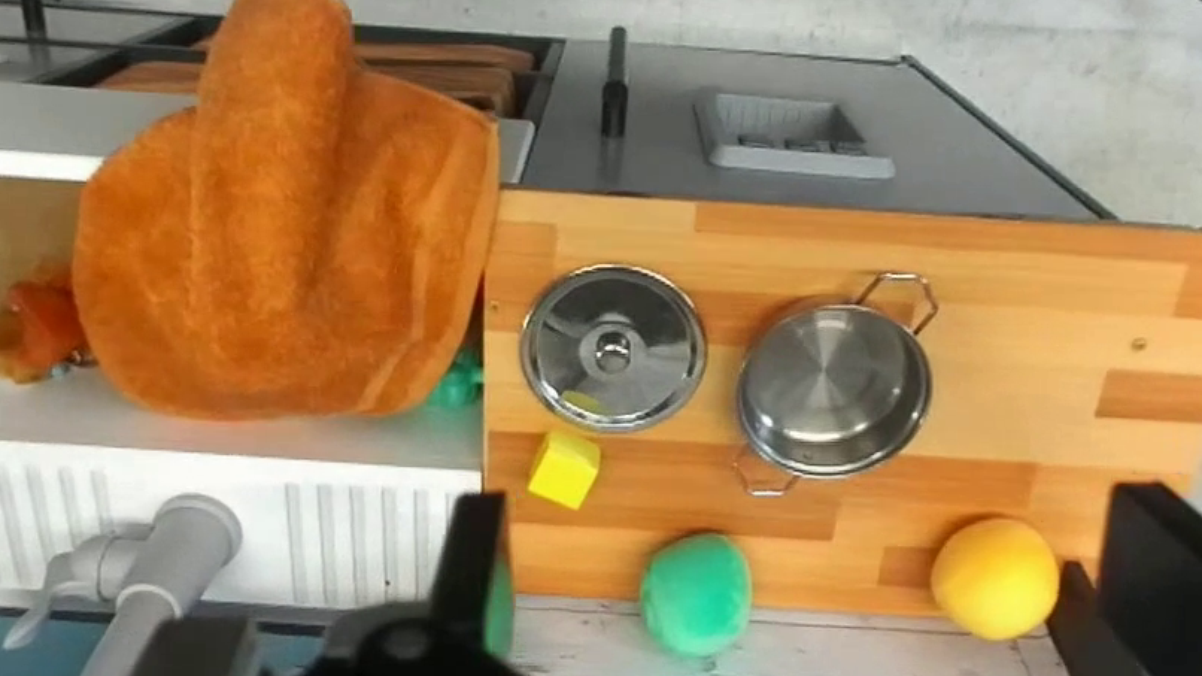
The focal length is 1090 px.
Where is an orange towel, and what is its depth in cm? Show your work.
Location: (278, 223)
Opposite edges: (132, 140), (439, 377)
Span in the image = sqrt((439 - 132)**2 + (377 - 140)**2) = 388 px
Actual span ~ 19.2 cm
Distance = focal length * actual span / span in the image = 1090 * 19.2 / 388 = 53.9 cm
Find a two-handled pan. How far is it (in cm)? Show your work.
Location: (835, 393)
Opposite edges: (803, 309), (872, 466)
Span in the image = sqrt((872 - 803)**2 + (466 - 309)**2) = 171 px
Actual span ~ 9.1 cm
Distance = focal length * actual span / span in the image = 1090 * 9.1 / 171 = 58.0 cm
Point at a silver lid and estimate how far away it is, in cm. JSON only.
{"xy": [613, 349], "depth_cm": 57.9}
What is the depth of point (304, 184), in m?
0.520
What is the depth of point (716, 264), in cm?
56.0
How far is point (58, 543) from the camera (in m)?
0.649
